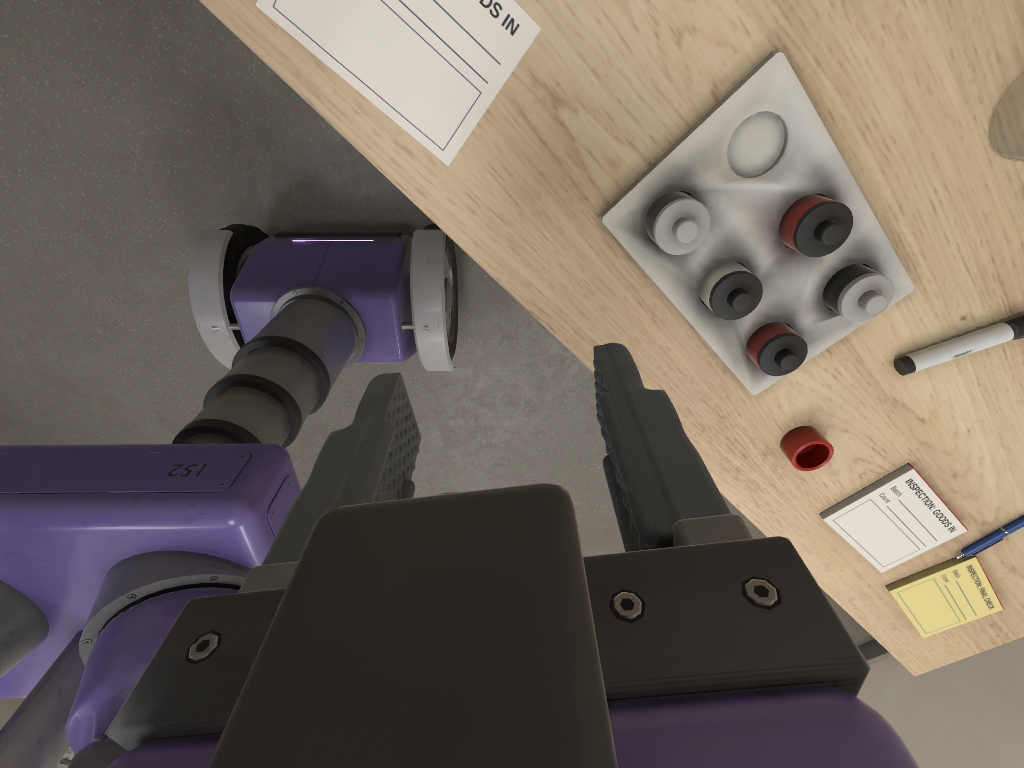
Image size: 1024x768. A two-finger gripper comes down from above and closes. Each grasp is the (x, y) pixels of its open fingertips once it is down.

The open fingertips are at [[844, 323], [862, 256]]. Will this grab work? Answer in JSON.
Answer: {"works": true}

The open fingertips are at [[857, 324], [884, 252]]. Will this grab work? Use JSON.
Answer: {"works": true}

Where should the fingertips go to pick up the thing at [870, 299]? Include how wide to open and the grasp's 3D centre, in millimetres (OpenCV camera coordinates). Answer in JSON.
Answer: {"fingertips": [[825, 322], [884, 258]], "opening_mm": 61, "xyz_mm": [278, -75, 381]}

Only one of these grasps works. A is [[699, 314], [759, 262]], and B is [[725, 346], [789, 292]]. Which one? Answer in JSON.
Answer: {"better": "A", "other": "misses"}

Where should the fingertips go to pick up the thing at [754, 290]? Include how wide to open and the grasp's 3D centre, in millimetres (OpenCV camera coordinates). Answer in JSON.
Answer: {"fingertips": [[699, 317], [759, 259]], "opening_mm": 61, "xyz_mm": [175, -76, 379]}

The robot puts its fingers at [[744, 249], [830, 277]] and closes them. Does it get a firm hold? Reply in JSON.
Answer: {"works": false, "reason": "slips"}

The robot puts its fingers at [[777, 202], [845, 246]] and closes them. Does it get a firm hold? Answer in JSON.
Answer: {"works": true}

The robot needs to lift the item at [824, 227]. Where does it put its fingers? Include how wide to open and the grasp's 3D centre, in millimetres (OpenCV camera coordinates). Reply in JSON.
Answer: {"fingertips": [[786, 262], [840, 184]], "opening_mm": 61, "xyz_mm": [226, -119, 353]}

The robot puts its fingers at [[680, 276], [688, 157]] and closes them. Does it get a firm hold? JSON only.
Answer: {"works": true}

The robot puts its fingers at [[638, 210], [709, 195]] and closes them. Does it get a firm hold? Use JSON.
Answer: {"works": true}

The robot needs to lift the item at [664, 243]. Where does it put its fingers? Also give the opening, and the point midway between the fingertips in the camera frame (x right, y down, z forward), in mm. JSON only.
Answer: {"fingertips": [[646, 255], [704, 185]], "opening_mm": 61, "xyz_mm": [122, -121, 350]}

